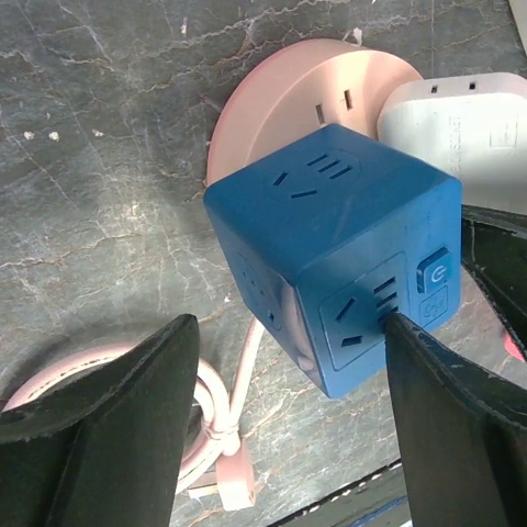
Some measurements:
Suppose the robot wants the white adapter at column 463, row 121 dead centre in its view. Should it rotate the camera left or right?
right
Would a gripper entering from the left border of the photo reach the white adapter sooner than one entering from the right border?
no
